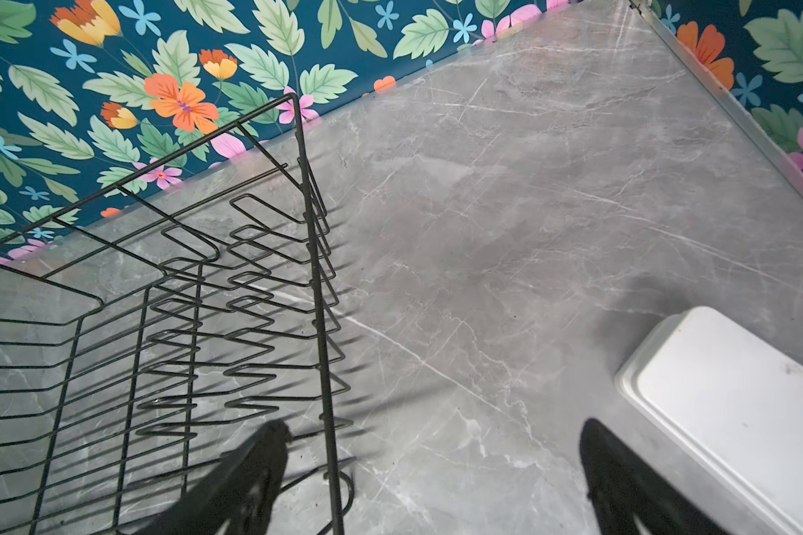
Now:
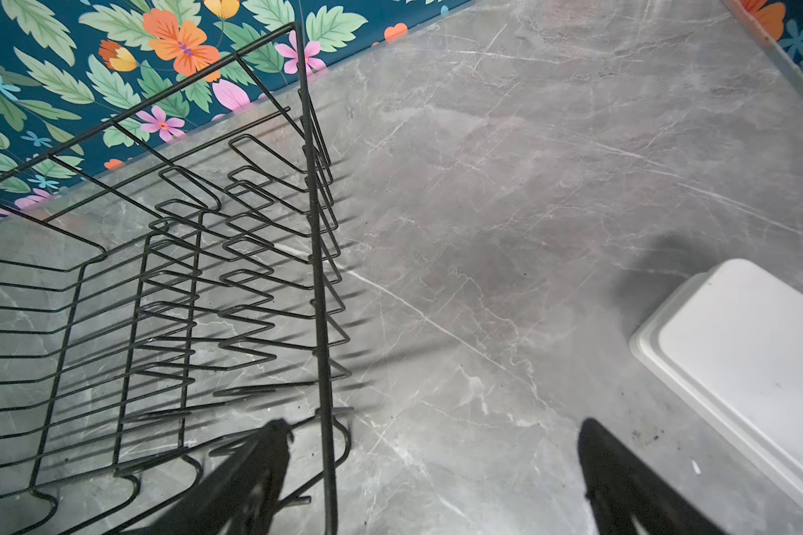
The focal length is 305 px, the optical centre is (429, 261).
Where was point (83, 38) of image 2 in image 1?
[86, 102]
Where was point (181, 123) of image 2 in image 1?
[178, 172]
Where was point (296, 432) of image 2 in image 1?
[299, 483]
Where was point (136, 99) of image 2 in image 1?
[135, 153]
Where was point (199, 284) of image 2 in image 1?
[199, 336]
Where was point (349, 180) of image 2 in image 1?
[344, 228]
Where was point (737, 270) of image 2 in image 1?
[704, 318]
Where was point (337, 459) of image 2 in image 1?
[342, 506]
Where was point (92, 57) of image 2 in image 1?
[94, 117]
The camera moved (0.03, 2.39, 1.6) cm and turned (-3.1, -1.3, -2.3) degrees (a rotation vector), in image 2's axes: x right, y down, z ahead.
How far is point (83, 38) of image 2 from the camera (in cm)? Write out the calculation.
Match in image 1: (86, 102)
Lens distortion: small, but non-square pixels can throw off triangulation
Depth by eye ~ 35.7 cm
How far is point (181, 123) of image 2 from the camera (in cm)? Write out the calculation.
Match in image 1: (178, 172)
Lens distortion: small, but non-square pixels can throw off triangulation
Depth by eye ~ 46.5 cm
